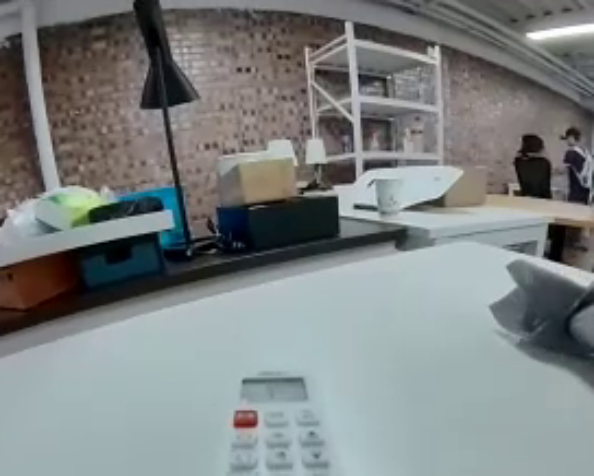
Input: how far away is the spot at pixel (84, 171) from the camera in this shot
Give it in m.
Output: 2.25 metres
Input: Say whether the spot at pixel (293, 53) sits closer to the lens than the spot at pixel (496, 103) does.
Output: Yes
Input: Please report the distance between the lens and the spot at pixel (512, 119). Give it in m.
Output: 4.23 metres
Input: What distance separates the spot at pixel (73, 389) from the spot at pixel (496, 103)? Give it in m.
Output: 5.07 metres
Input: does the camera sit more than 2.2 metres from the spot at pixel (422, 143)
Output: Yes
